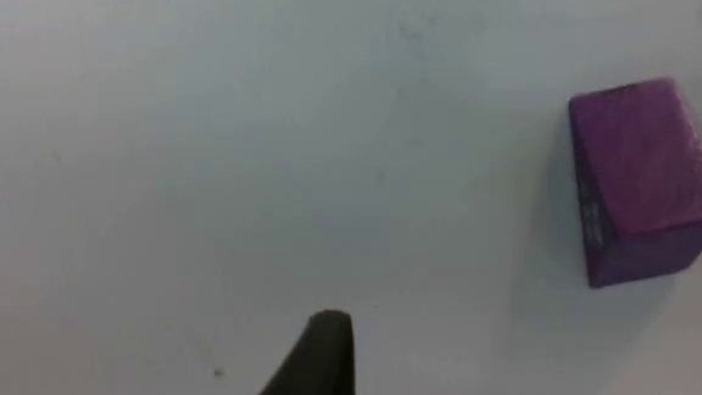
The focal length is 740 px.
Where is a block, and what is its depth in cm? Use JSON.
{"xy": [653, 204], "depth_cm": 18.5}
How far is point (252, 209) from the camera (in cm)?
20.9
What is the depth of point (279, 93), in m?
0.199
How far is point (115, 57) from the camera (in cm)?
19.1
